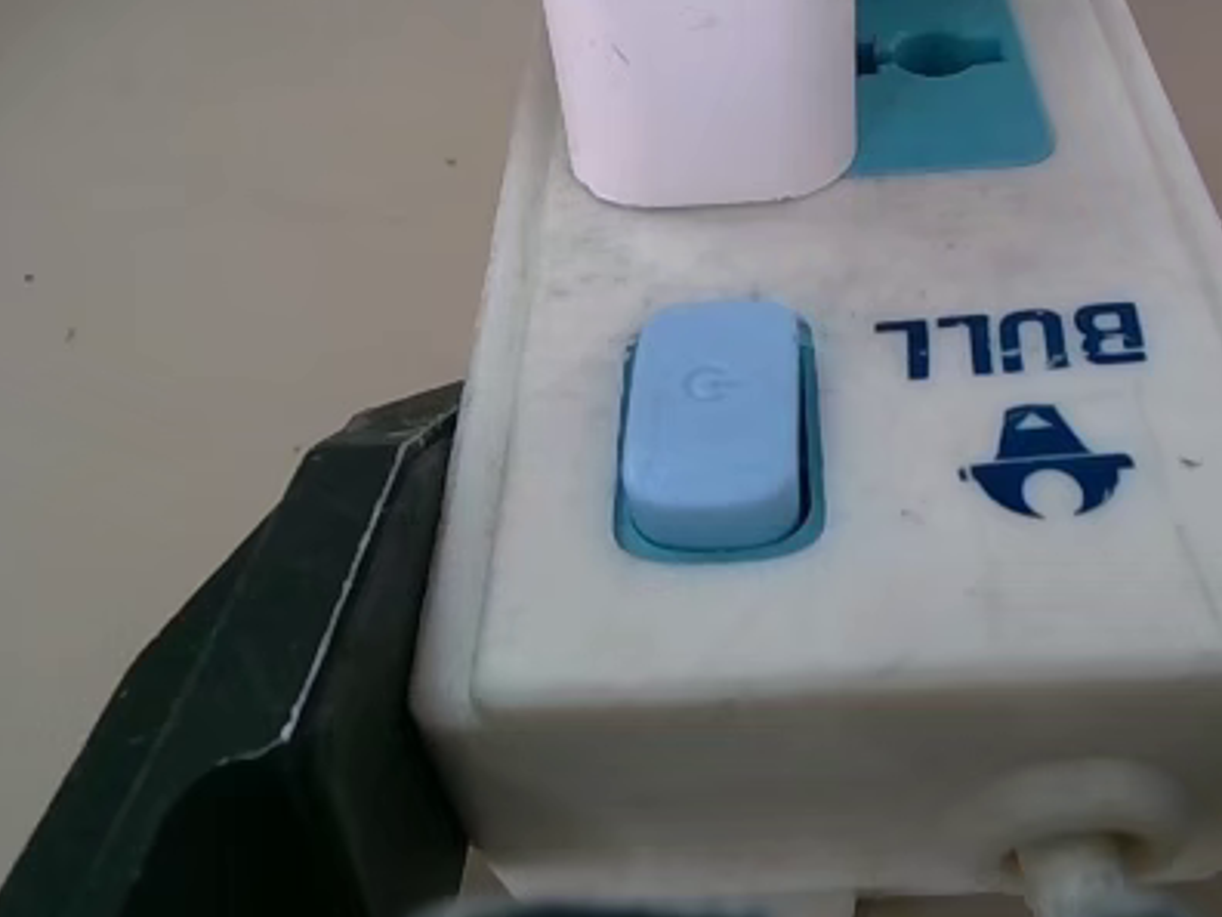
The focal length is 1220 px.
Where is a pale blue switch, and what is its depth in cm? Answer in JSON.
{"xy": [711, 443], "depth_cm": 7.5}
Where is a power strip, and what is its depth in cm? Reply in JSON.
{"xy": [1075, 603], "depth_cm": 6.9}
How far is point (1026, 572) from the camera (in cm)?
7.1
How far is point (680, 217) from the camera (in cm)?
9.3
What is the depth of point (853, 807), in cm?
7.4
